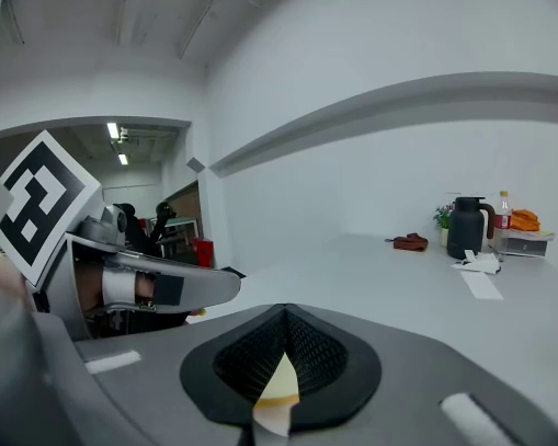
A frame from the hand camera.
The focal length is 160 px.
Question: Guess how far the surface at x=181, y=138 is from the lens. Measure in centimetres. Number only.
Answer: 283.2

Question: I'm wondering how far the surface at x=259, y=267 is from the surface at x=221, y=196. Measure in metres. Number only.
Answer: 0.985

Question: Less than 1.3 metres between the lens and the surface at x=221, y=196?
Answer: No

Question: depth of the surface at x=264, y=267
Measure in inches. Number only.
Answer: 61.7

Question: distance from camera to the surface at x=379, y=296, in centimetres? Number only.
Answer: 33.0

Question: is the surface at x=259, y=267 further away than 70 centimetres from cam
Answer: Yes

